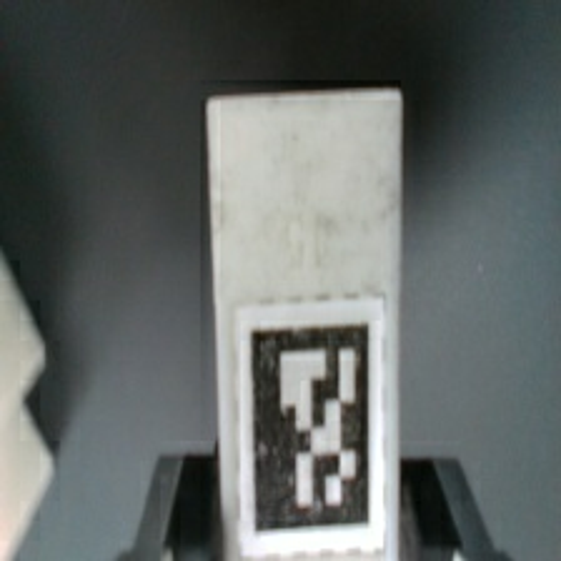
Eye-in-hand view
<question>How far is it from pixel (164, 309) over to the worktop near (101, 276), in m? Use a full sentence.</question>
<answer>The distance from pixel (164, 309) to the worktop near (101, 276) is 0.019 metres.</answer>
<question>depth of the worktop near (101, 276)
Measure in m. Use a full sentence.</question>
<answer>From the lens, the worktop near (101, 276) is about 0.119 metres away.</answer>
<question>Tell me which of pixel (48, 38) and pixel (46, 477) sits nearer to the lens. Use a full sentence.</question>
<answer>Of pixel (48, 38) and pixel (46, 477), nearest the camera position is pixel (48, 38).</answer>
<question>What's the camera depth reading for pixel (111, 101), in m? Use a full sentence.</question>
<answer>Pixel (111, 101) sits 0.109 metres from the camera.</answer>
<question>So is pixel (33, 133) further from the camera than 0.2 metres, would you say? (yes/no)</question>
<answer>No.</answer>
<question>What distance is pixel (61, 221) from the camera at, in m? Use a full sentence.</question>
<answer>Pixel (61, 221) is at a depth of 0.115 metres.</answer>
<question>Pixel (164, 309) is how far from the camera, in m? Use a full sentence.</question>
<answer>The depth at pixel (164, 309) is 0.121 metres.</answer>
<question>Estimate the camera's range to pixel (68, 113). Measure in m. Use a full sentence.</question>
<answer>The camera sees pixel (68, 113) at a depth of 0.109 metres.</answer>
